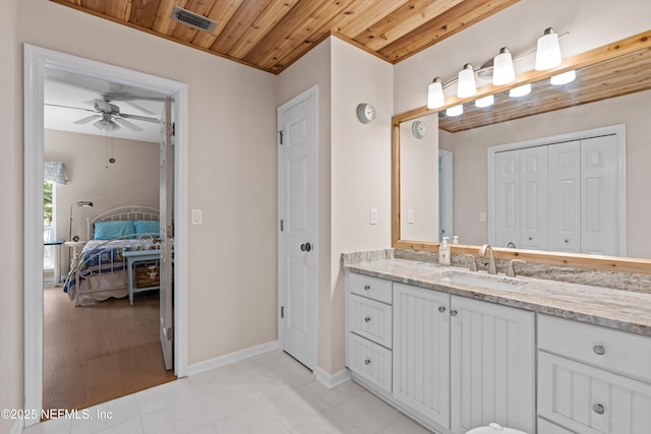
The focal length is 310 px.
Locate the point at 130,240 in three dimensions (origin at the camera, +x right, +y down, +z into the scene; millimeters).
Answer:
(-3133, 376, 5008)

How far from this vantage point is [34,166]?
70.6 inches

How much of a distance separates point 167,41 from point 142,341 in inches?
105

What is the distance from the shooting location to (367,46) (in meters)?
2.35

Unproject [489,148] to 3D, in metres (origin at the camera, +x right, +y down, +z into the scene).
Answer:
(1.08, -0.45, 2.05)

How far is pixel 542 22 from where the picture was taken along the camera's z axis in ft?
5.65

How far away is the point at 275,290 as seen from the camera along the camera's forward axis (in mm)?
2830

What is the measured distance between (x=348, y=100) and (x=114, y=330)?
10.8 feet

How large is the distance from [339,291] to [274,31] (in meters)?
1.89

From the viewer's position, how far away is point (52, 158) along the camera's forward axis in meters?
5.36

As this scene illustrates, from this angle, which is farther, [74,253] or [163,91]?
[74,253]

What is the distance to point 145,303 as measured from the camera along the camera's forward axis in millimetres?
4305

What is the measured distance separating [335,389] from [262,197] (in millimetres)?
1612

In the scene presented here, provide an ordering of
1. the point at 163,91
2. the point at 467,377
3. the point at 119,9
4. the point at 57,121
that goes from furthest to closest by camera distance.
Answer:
the point at 57,121 > the point at 163,91 > the point at 119,9 > the point at 467,377

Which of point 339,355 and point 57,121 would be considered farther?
point 57,121

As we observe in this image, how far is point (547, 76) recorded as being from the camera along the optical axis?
1685mm

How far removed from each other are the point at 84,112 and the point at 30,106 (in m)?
3.36

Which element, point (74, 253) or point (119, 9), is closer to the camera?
point (119, 9)

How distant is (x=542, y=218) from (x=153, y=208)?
647 centimetres

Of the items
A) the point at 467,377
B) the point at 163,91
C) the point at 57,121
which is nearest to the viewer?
the point at 467,377

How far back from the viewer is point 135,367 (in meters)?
2.46

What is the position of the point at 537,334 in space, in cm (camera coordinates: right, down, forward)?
(88, 49, 129)

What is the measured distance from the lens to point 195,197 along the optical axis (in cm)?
238
